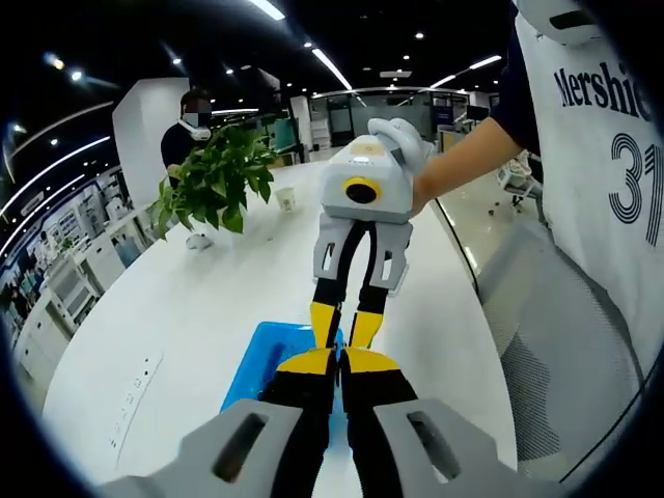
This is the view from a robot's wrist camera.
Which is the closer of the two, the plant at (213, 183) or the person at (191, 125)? plant
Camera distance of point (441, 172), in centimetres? 23.5
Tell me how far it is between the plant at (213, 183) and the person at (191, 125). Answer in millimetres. 1041
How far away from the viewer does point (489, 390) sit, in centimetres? 19.0
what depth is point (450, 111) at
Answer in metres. 4.611
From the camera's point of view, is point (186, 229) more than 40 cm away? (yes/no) Yes
